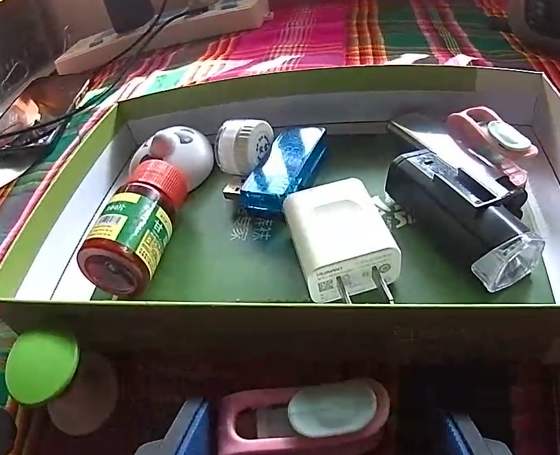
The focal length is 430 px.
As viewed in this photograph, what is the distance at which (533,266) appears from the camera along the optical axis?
13.6cm

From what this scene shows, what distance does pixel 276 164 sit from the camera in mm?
186

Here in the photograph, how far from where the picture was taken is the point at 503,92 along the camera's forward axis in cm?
19.4

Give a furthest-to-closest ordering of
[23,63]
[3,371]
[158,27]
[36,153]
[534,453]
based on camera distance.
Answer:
[23,63], [158,27], [36,153], [3,371], [534,453]

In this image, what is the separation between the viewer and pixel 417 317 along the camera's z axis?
0.336ft

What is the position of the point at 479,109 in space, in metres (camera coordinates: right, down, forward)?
(0.095, -0.060, 0.185)

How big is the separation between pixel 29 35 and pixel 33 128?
37.3 cm

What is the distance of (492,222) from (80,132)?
0.30m

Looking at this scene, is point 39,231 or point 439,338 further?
point 39,231

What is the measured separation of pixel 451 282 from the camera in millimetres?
144

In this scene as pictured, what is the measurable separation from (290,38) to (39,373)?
1.102 ft

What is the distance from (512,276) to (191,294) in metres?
0.12

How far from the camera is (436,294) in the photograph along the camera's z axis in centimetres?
14.1

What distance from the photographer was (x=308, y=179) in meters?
0.19

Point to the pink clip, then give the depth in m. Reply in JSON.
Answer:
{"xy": [304, 420], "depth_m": 0.104}

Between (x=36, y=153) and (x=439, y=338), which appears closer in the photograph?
(x=439, y=338)

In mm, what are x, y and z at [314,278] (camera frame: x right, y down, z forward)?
(11, 17, 136)

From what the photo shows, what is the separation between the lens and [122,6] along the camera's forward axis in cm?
41.5
